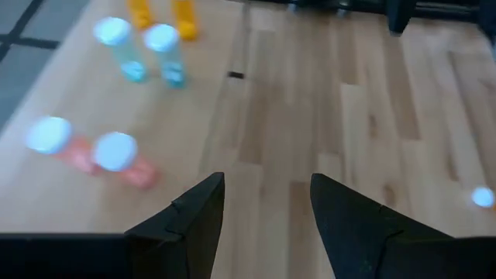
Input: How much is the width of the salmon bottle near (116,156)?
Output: 2.3 centimeters
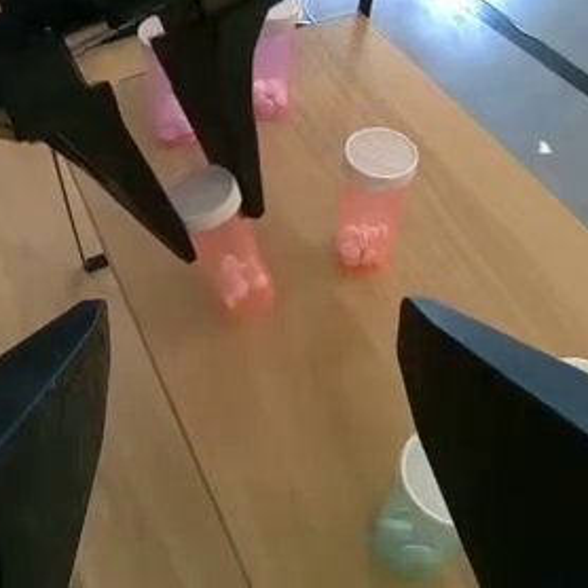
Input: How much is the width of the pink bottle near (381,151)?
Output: 2.2 centimeters
